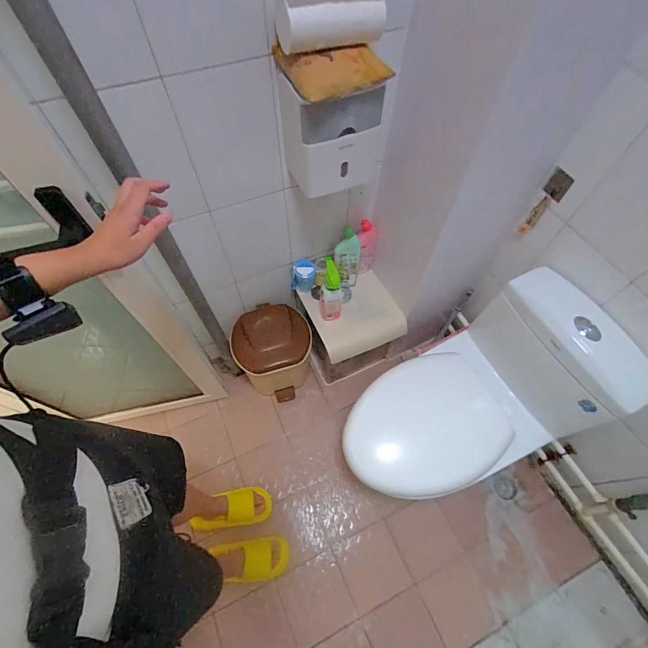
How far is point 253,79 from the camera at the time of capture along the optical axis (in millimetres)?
639

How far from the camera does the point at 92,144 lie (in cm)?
56.9

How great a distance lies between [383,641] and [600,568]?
0.741 meters

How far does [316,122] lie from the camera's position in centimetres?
69.5

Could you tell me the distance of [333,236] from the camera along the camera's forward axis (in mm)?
1091

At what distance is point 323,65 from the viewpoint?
2.008 feet

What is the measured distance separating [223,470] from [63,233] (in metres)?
0.992

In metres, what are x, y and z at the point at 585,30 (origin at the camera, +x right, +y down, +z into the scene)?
(0.461, -0.517, 0.604)

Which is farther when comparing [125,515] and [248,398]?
[248,398]

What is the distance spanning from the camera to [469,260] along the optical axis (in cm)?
115.2

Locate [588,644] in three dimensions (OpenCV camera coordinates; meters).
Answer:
(0.787, 0.953, 1.019)

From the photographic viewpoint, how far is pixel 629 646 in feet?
3.285

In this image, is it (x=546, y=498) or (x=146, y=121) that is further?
(x=546, y=498)

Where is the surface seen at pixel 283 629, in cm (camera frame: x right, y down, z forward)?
(-12.0, 91.5, 102.7)

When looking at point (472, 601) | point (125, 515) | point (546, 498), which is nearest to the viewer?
point (125, 515)

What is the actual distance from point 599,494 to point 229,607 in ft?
3.837

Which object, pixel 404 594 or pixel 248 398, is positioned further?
pixel 248 398

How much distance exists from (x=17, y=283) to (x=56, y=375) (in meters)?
1.201

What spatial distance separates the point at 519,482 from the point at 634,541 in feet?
1.063

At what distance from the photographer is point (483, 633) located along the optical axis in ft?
3.354

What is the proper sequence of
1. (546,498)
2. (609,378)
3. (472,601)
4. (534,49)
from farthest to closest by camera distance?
(546,498), (472,601), (609,378), (534,49)

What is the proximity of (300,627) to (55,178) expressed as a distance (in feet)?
4.204

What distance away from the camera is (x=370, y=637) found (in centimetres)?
101.1
